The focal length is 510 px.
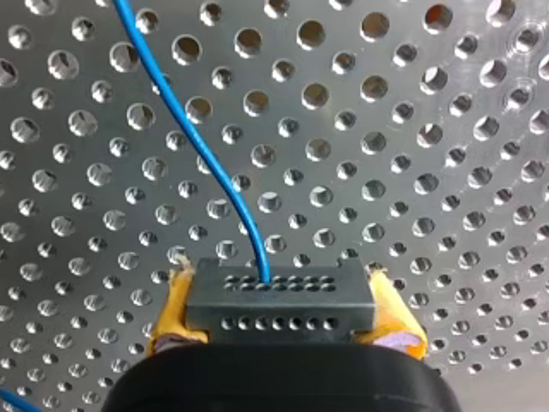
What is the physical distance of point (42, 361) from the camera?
0.238 metres

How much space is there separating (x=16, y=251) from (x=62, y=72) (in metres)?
0.078

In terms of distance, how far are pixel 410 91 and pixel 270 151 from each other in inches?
2.10

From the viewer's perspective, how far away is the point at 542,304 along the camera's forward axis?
23.7 centimetres

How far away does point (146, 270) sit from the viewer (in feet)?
0.700

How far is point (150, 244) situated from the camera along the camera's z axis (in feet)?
0.678

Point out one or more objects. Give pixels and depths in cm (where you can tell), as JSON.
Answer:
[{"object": "perforated table", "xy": [464, 170], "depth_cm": 19.6}, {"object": "blue cable", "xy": [198, 146]}, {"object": "dark grey connector", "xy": [280, 296], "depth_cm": 11.2}]

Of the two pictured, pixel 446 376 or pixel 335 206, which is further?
pixel 446 376

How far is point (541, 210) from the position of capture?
0.684ft

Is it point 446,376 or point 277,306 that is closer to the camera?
point 277,306

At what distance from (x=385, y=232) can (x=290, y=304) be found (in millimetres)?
109

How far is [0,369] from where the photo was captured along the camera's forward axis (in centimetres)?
23.9

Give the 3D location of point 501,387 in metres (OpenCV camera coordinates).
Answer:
(0.118, 0.094, 0.267)

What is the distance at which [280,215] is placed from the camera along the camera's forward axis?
202 millimetres

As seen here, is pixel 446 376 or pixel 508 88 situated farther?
pixel 446 376

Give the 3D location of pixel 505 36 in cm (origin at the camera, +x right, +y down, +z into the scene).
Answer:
(7.5, -5.5, 17.0)

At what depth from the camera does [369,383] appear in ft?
0.253

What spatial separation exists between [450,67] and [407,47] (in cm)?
1.6
